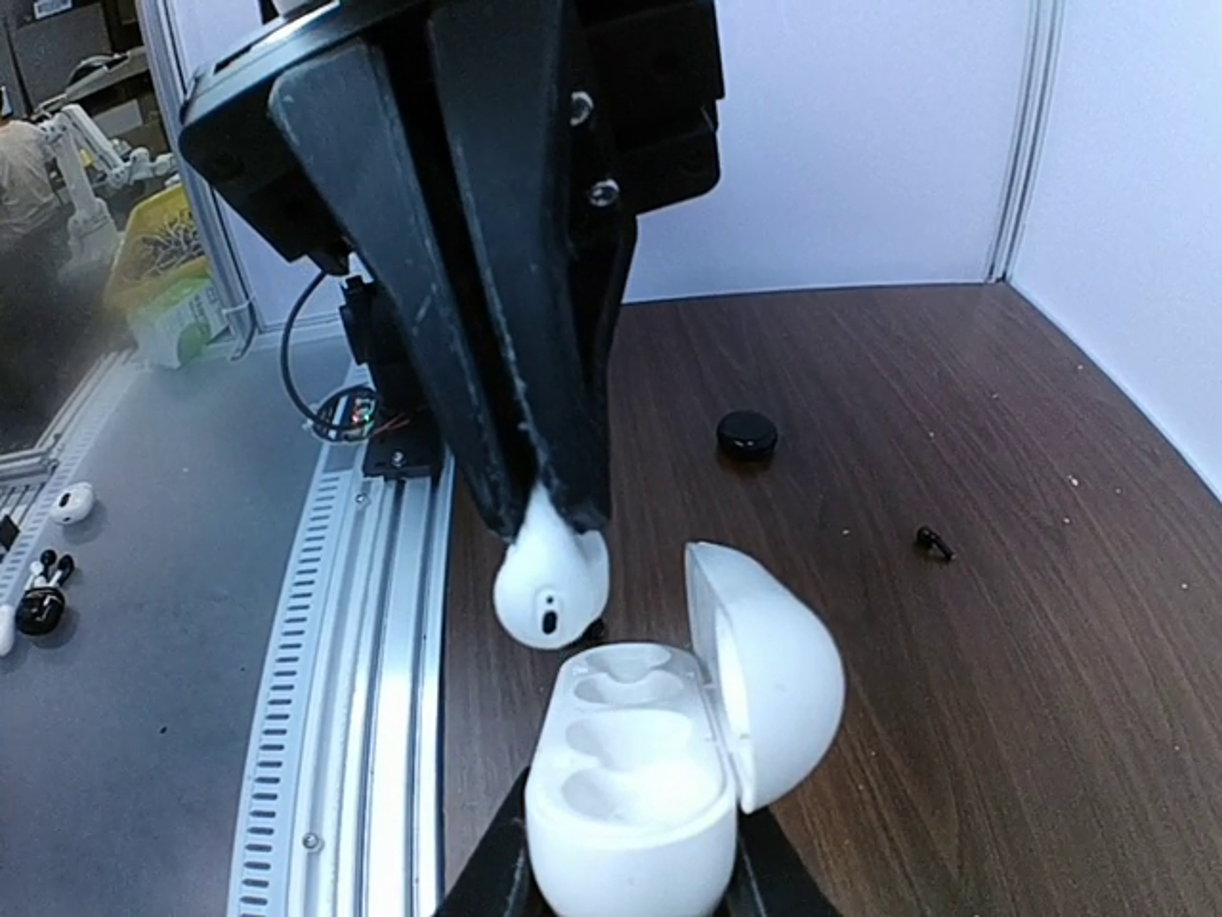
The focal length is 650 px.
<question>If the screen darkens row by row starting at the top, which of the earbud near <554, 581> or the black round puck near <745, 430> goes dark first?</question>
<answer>The black round puck</answer>
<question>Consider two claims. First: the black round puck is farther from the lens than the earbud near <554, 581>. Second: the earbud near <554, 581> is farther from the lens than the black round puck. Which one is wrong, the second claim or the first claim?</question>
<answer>The second claim</answer>
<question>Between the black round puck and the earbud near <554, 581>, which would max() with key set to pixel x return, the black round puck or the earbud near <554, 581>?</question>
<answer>The black round puck</answer>
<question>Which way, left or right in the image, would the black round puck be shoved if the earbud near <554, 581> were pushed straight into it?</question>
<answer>Right</answer>
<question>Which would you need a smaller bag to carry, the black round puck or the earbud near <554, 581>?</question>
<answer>The earbud</answer>
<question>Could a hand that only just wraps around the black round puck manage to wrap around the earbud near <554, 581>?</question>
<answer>Yes</answer>
